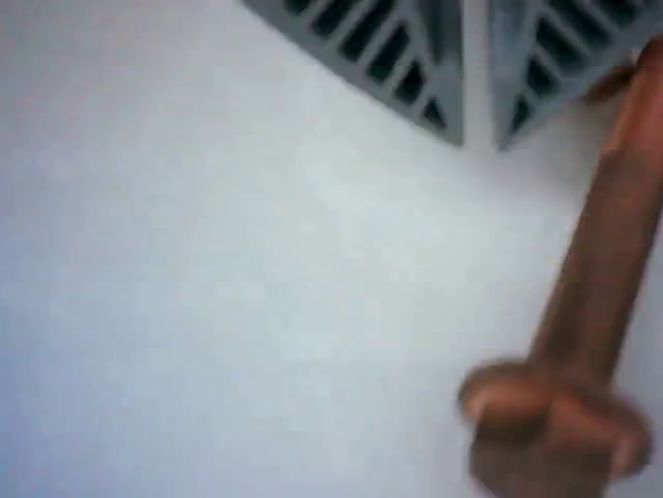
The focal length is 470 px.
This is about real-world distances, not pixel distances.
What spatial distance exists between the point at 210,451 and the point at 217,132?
0.127m

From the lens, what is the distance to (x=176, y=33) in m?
0.124

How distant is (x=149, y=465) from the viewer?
193 millimetres

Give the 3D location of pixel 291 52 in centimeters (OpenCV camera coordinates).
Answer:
(-0.8, -5.1, 12.5)

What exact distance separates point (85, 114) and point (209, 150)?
36 millimetres

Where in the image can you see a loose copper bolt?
(585, 302)

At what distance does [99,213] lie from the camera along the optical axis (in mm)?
147

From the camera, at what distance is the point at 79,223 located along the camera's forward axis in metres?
0.148

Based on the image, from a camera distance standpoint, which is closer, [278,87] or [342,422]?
[278,87]

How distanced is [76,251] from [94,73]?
57mm

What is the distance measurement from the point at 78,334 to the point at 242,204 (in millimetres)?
79

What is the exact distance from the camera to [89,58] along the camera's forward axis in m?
0.127

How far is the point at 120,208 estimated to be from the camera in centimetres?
14.6

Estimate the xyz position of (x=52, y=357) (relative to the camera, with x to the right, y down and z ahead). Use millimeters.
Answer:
(-97, 41, 172)

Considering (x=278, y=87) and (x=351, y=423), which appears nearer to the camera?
(x=278, y=87)

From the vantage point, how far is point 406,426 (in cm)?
17.9

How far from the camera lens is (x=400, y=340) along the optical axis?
16.2 cm
